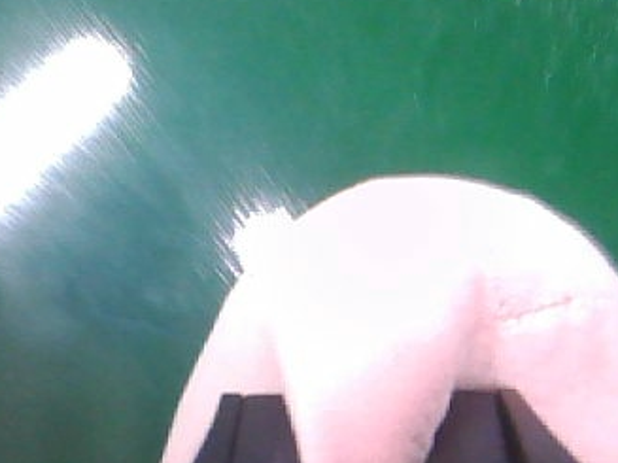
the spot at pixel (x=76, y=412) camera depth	22.2 centimetres
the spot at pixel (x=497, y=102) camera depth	22.8 centimetres
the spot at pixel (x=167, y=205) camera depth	22.5 centimetres
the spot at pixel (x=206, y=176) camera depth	22.4 centimetres
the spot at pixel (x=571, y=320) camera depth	12.7 centimetres
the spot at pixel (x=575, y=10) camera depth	22.6 centimetres
